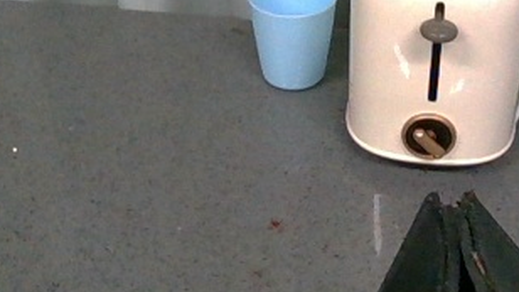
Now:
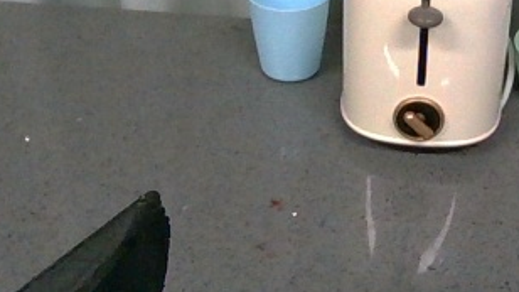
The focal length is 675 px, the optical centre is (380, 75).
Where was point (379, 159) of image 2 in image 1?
[387, 177]
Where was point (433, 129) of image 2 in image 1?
[444, 146]
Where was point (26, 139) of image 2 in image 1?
[13, 149]
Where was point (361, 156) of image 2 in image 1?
[367, 173]
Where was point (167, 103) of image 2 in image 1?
[163, 112]
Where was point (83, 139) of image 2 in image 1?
[74, 150]
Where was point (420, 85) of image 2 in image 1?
[431, 101]
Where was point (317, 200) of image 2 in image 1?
[320, 221]
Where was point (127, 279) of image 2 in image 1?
on the gripper
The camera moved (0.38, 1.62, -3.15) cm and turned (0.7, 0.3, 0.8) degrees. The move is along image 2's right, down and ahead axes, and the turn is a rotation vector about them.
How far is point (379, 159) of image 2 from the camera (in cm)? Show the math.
Same point in image 1: (387, 177)
Lens distortion: small
With the camera's turn undone = (387, 177) rotated by (-0.7, -0.3, -0.8) degrees = (385, 185)
Disparity in y = 185 - 159 = 26 px
Pixels from centre = 185 - 75 = 110 px
Depth = (focal length · move down - pixels from centre · move ahead) / disparity = (675 · 1.62 - 110 · (-3.15)) / 26 = (1093.5 - (-346.5)) / 26 = 1440 / 26 = 55.4 cm
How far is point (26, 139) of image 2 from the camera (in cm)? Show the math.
Same point in image 1: (13, 149)
Lens distortion: small
With the camera's turn undone = (13, 149) rotated by (-0.7, -0.3, -0.8) degrees = (9, 163)
Disparity in y = 163 - 139 = 24 px
Pixels from centre = 163 - 75 = 88 px
Depth = (focal length · move down - pixels from centre · move ahead) / disparity = (675 · 1.62 - 88 · (-3.15)) / 24 = (1093.5 - (-277.2)) / 24 = 1370.7 / 24 = 57.1 cm
